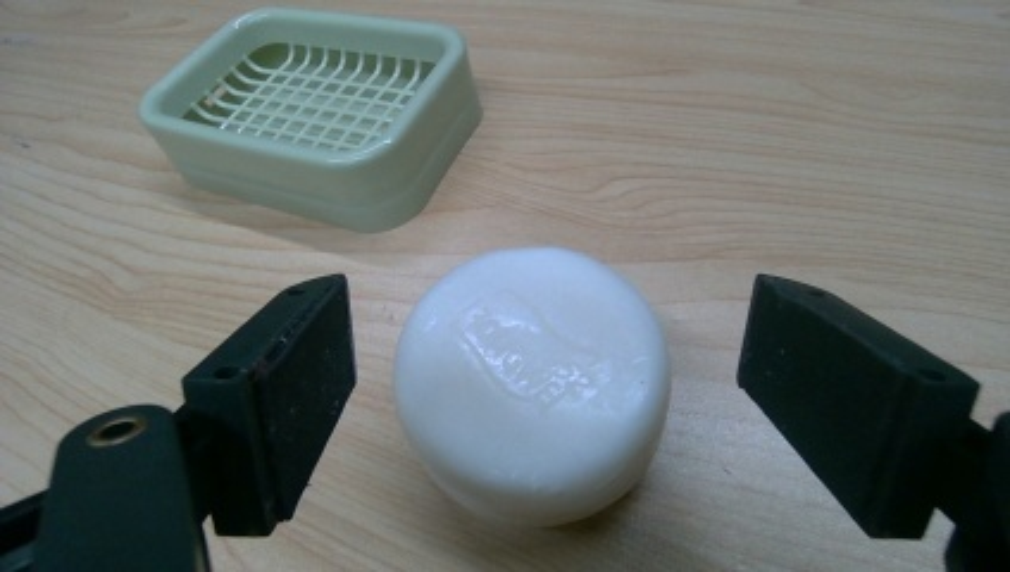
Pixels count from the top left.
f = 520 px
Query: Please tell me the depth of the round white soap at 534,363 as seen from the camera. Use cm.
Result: Depth: 11.4 cm.
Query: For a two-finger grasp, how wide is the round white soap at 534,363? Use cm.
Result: Probably around 6.0 cm.
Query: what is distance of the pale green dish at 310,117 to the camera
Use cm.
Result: Roughly 21.1 cm from the viewpoint.
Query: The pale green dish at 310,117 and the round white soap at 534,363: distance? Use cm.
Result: approx 15.5 cm
